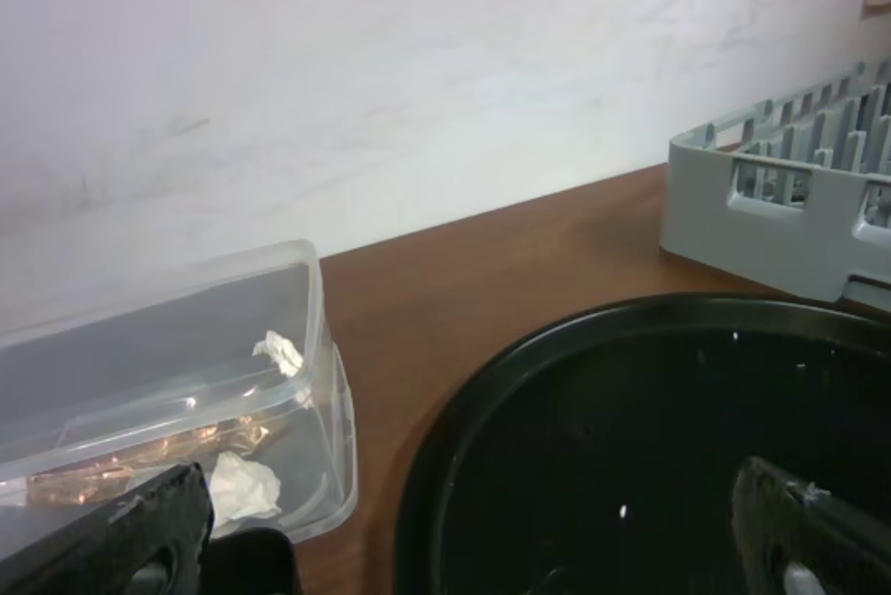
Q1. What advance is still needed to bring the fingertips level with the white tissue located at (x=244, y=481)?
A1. About 0.144 metres.

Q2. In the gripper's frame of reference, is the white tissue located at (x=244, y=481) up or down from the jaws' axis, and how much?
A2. 0.142 metres down.

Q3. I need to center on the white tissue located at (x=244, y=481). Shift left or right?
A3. Left.

